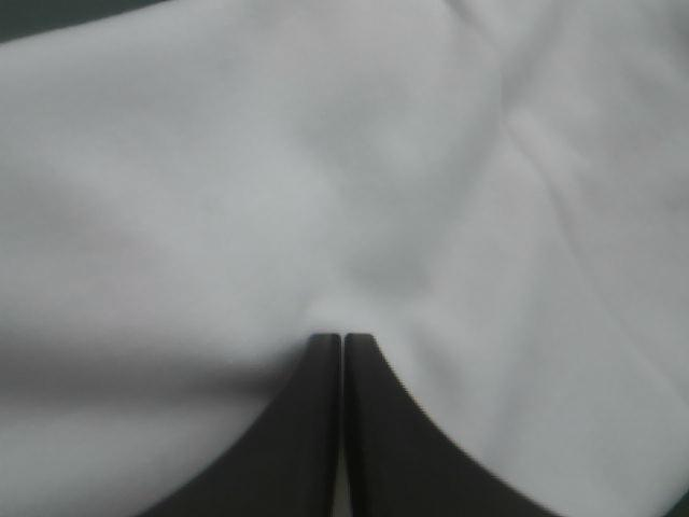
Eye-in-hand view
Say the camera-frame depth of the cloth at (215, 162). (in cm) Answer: 13.0 centimetres
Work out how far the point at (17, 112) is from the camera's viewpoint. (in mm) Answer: 113 millimetres
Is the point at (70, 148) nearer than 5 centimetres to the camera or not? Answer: Nope
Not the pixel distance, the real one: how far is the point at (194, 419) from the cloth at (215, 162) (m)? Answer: 0.059 metres
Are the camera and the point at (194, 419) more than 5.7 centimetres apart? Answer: Yep
